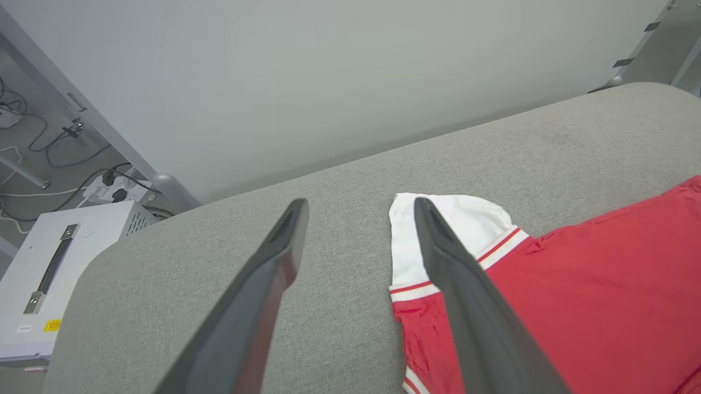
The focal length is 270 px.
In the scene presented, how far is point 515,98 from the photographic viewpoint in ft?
2.142

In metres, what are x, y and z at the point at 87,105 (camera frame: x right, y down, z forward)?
(-0.427, -0.135, 0.414)

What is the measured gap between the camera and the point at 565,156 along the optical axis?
1.217ft

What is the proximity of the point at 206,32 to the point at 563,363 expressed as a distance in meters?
0.569

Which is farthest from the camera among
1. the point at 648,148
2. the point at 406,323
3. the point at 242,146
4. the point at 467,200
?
the point at 242,146

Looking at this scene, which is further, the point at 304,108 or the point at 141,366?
the point at 304,108

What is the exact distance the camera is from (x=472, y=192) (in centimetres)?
34.1

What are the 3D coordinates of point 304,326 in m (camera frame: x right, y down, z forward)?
(-0.045, 0.135, 0.257)

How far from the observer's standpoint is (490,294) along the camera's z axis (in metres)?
0.065

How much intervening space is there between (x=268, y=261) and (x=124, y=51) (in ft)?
1.557

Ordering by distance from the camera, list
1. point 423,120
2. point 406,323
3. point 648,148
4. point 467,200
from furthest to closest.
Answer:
1. point 423,120
2. point 648,148
3. point 467,200
4. point 406,323

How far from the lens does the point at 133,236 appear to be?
0.365 meters

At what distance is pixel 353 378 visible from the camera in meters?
0.230

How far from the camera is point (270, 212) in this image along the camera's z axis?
0.351 meters

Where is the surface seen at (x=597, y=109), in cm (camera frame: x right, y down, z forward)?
(43.2, -13.8, 45.1)

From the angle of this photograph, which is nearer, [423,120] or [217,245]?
[217,245]

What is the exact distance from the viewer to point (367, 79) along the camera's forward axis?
0.506 metres

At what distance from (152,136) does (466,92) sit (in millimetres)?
651

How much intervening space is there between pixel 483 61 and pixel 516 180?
0.320 meters

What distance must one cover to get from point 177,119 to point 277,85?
193mm

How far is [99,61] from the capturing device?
370mm

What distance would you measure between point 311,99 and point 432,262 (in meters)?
0.479

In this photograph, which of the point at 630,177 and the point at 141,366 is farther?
the point at 630,177
